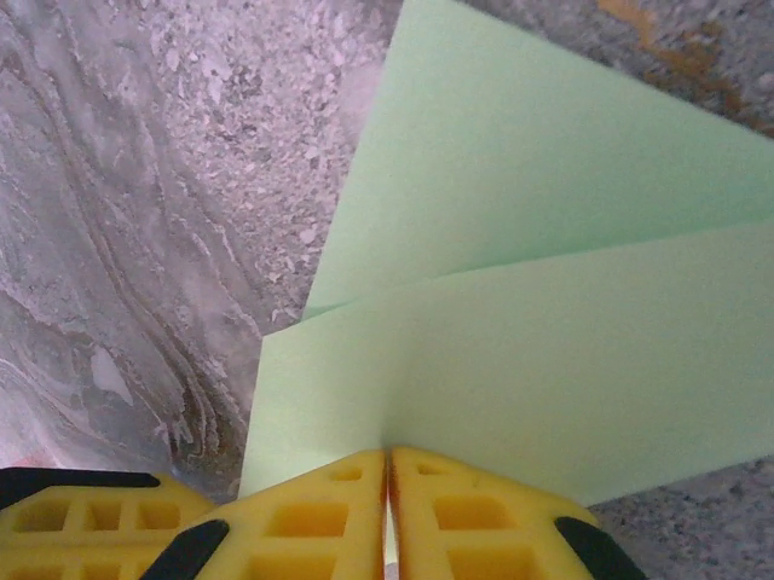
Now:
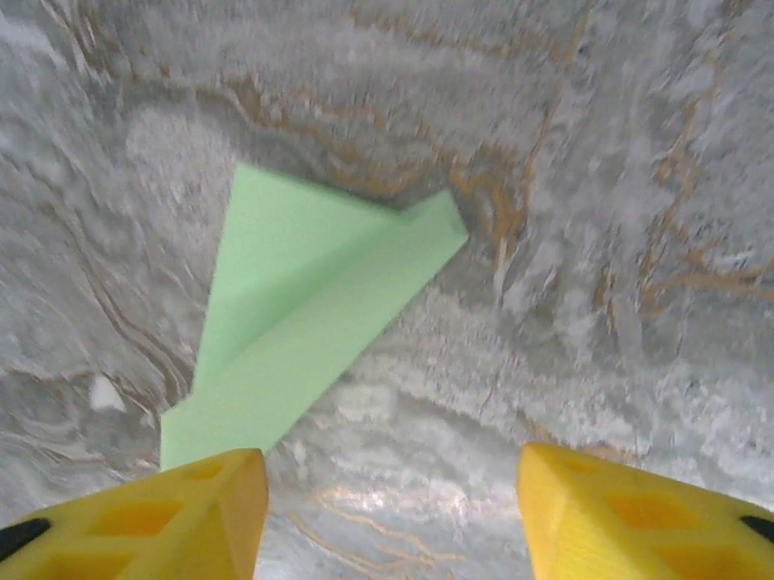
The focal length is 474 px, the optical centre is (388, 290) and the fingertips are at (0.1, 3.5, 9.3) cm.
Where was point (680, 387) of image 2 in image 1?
out of view
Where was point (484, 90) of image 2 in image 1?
out of view
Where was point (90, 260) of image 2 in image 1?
[80, 176]
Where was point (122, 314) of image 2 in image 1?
[126, 276]
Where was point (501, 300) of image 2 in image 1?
out of view
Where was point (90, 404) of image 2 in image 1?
[92, 377]
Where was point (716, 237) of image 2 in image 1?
out of view
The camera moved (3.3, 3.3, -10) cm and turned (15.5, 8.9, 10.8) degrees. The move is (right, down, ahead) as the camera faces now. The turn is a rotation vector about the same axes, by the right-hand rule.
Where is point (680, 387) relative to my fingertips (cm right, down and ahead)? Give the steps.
In image 1: out of view, so can't triangulate
Depth ≈ 13.9 cm
Right of the camera = (x − centre x) × depth / focal length = (680 − 388) × 13.9 / 474 = 8.6 cm
Down from the camera = (y − centre y) × depth / focal length = (387 − 290) × 13.9 / 474 = 2.8 cm
From the fingertips = (right, down, depth) − fingertips = (8.6, 2.8, 13.9) − (0.1, 3.5, 9.3) = (8.5, -0.7, 4.6) cm
Between the fingers? no
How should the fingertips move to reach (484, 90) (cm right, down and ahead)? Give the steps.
In image 1: out of view, so can't triangulate
Depth ≈ 14.7 cm
Right of the camera = (x − centre x) × depth / focal length = (484 − 388) × 14.7 / 474 = 3.0 cm
Down from the camera = (y − centre y) × depth / focal length = (90 − 290) × 14.7 / 474 = -6.2 cm
From the fingertips = (right, down, depth) − fingertips = (3.0, -6.2, 14.7) − (0.1, 3.5, 9.3) = (2.9, -9.7, 5.4) cm
Between the fingers? no
